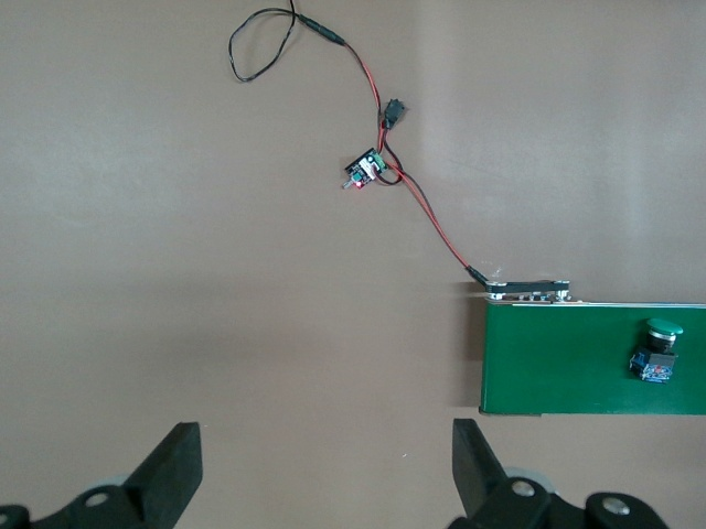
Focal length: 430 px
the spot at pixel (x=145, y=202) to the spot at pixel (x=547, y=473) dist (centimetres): 72.6
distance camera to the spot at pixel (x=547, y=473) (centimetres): 65.8
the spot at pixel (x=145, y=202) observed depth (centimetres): 60.1
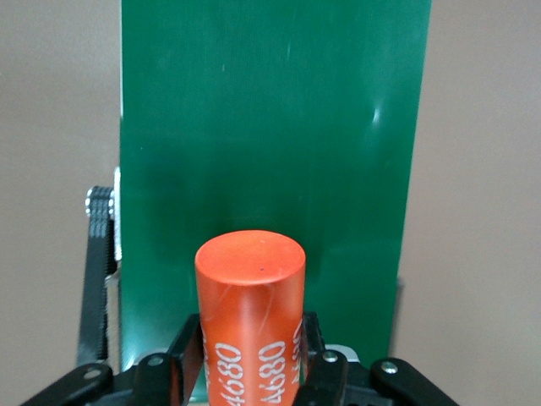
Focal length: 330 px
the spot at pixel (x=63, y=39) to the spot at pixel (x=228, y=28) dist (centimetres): 12.5
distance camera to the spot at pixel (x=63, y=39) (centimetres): 20.5
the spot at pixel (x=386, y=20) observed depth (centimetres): 16.0
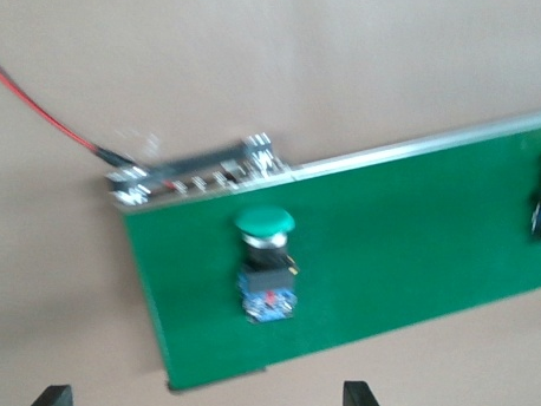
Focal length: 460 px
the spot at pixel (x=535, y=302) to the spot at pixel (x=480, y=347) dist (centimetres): 7.9
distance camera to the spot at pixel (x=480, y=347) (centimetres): 51.5
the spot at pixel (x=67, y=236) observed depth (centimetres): 36.9
